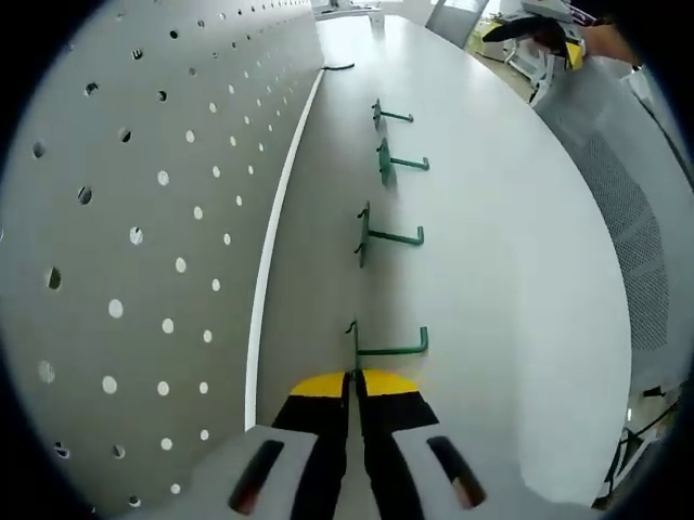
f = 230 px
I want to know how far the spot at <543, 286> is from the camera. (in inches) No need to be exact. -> 5in
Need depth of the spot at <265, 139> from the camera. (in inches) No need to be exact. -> 6in
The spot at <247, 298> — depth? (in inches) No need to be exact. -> 5in
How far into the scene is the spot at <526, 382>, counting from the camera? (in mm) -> 102mm
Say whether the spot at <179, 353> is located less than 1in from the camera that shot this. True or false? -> false
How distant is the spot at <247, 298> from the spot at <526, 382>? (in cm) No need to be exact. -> 19cm
